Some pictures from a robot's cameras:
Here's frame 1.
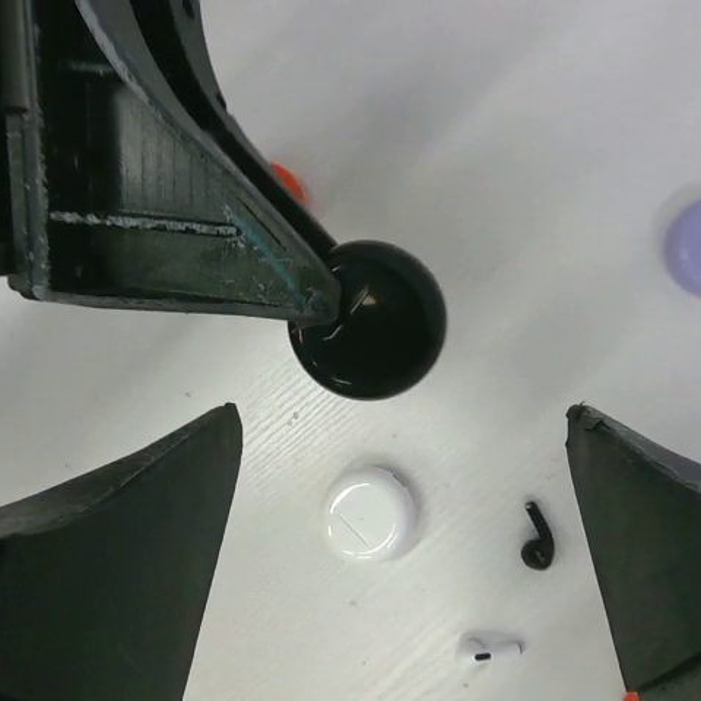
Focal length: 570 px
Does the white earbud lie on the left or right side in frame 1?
right
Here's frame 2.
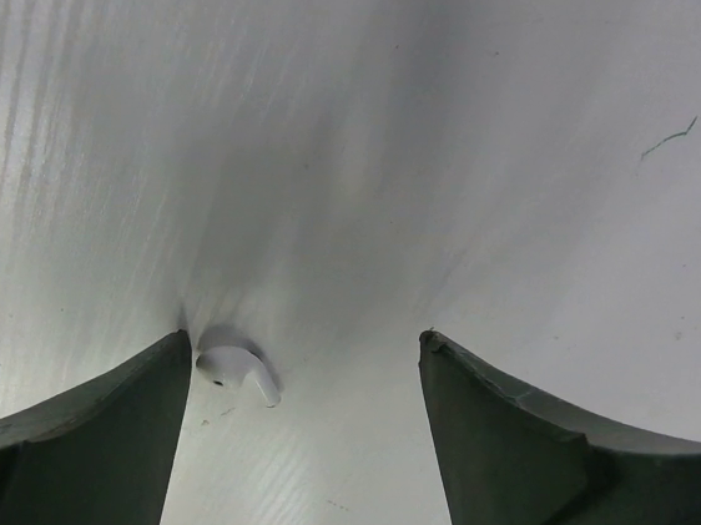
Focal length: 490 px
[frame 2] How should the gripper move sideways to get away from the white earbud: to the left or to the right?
right
